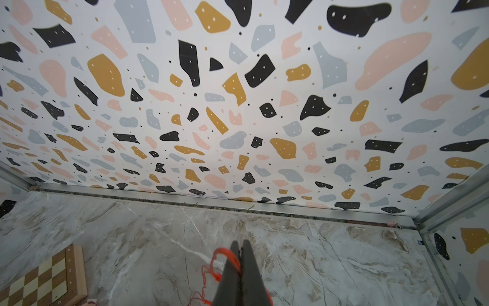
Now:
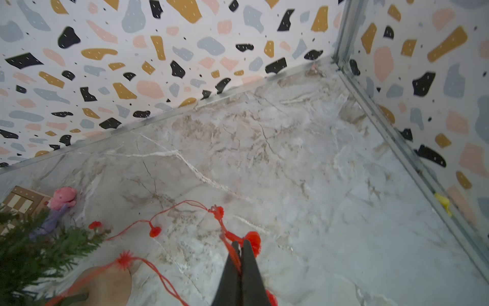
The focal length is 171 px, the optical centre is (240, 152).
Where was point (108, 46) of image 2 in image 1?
[199, 149]
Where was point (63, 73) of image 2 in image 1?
[150, 152]
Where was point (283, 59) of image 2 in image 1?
[357, 203]
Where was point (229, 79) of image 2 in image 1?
[294, 198]
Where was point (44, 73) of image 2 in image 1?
[135, 148]
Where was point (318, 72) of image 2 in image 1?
[398, 239]
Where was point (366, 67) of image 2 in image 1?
[462, 263]
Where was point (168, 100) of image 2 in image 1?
[227, 192]
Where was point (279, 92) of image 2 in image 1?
[348, 244]
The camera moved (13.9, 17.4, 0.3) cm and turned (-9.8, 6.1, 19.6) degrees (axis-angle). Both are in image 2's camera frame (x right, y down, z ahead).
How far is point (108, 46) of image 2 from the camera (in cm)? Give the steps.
Match in image 1: (199, 149)
Lens distortion: small, but non-square pixels can throw off triangulation
Depth ≈ 35.5 cm
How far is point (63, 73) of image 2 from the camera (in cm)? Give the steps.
Match in image 1: (150, 152)
Lens distortion: small, but non-square pixels can throw off triangulation
Depth ≈ 37.7 cm
